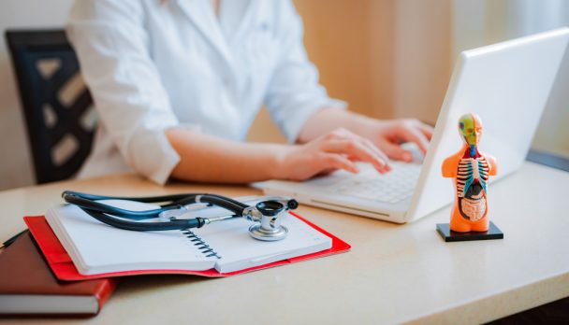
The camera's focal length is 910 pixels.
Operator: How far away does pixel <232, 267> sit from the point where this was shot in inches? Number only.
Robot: 31.6
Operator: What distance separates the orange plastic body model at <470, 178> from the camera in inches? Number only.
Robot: 33.2
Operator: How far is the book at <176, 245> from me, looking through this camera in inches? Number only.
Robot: 32.2
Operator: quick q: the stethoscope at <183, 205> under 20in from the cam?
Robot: no
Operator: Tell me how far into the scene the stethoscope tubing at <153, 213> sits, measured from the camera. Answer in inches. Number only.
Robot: 34.2
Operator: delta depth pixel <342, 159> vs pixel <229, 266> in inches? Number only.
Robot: 8.3
